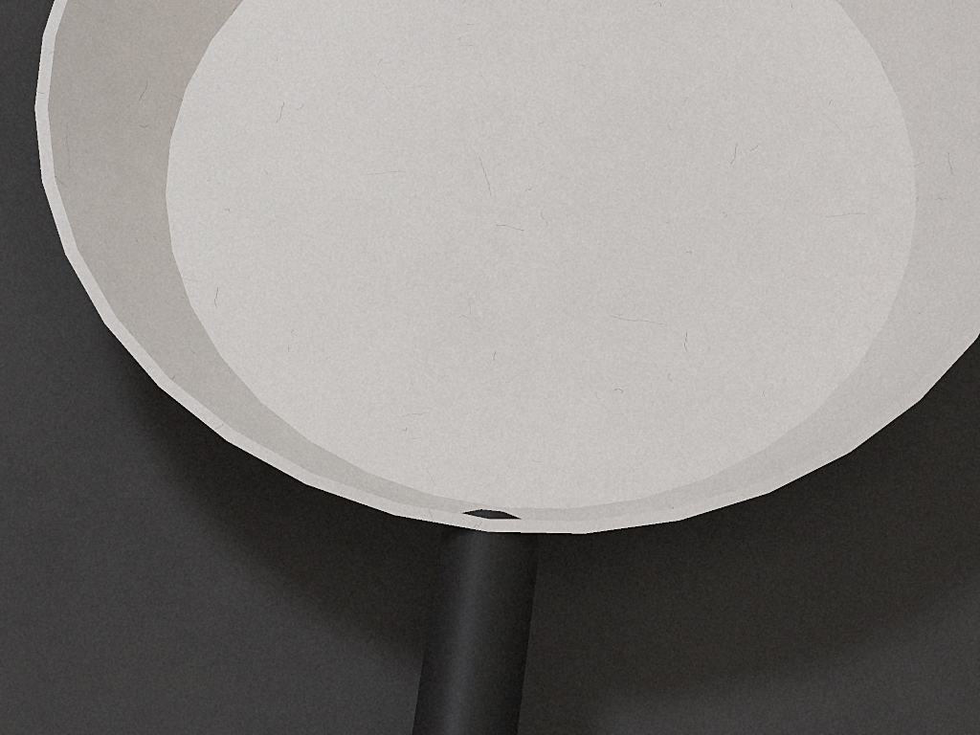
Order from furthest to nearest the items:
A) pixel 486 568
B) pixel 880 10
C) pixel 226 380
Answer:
pixel 880 10 > pixel 226 380 > pixel 486 568

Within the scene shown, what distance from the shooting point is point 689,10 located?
2.593ft

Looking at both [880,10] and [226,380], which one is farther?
[880,10]

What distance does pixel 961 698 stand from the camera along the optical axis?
2.298 ft

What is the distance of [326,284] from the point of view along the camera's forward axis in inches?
29.52

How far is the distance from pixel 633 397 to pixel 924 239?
0.271 feet

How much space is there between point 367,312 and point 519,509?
0.222 feet

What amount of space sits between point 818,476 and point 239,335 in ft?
0.468

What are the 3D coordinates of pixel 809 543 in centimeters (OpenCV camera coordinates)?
(7.4, 4.1, 72.0)

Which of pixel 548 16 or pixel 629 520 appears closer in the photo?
pixel 629 520

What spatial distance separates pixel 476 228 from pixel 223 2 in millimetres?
92

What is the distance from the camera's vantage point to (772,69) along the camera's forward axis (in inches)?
30.76

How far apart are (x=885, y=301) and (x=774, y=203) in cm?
3.8

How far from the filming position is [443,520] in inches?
26.47

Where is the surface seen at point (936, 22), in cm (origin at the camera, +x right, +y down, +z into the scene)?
(11.1, -8.6, 76.6)

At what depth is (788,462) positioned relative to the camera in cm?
68.8

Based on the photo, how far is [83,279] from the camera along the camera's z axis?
2.305ft

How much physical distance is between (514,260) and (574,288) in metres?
0.017

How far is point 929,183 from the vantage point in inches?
29.86

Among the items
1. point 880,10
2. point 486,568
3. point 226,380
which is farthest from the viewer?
point 880,10

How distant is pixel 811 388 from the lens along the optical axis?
2.414ft

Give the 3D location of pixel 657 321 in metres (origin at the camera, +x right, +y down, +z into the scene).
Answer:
(0.041, -0.011, 0.745)

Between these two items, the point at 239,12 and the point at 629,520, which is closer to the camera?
the point at 629,520
